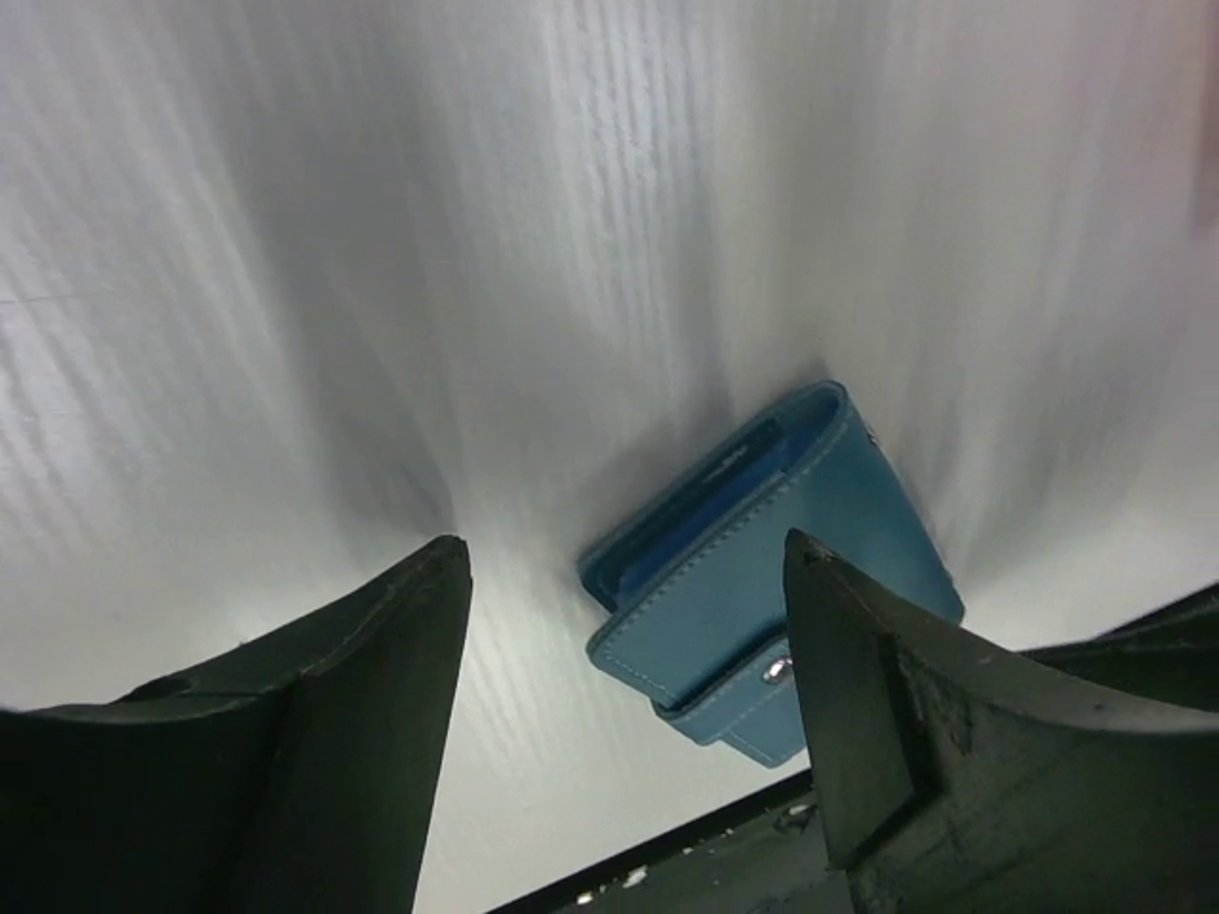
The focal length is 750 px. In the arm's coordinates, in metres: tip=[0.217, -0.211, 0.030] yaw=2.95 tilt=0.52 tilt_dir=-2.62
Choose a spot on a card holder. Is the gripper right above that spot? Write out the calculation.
Card holder: at (688, 579)
Going straight down, the gripper lands at: (592, 507)
Error right in the picture ≈ 0.017 m
Error up in the picture ≈ -0.013 m
Picture right, in the arm's axes = (cos(yaw), sin(yaw)) = (cos(2.95), sin(2.95)) = (-0.982, 0.190)
Picture up, in the arm's axes = (-sin(yaw), cos(yaw)) = (-0.190, -0.982)
Move = error right * picture right + error up * picture up = 0.017 * (-0.982, 0.190) + (-0.013) * (-0.190, -0.982) = (-0.014, 0.016) m
Target = tip + move = (0.217, -0.211) + (-0.014, 0.016) = (0.203, -0.195) m
Length of the move = sqrt((-0.014)^2 + 0.016^2) = 0.021 m
Lined up (within 0.02 m)? 0.021 >= 0.02, so no
